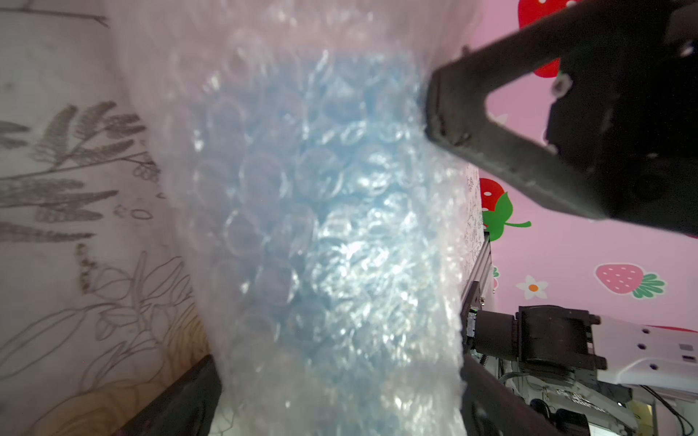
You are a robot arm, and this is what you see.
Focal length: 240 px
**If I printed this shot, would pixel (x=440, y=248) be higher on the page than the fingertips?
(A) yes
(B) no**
(A)

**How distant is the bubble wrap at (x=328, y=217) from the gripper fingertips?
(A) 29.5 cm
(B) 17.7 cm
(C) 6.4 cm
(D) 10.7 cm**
(C)

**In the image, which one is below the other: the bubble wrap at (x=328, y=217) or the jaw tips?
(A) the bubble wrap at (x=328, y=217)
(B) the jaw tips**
(B)

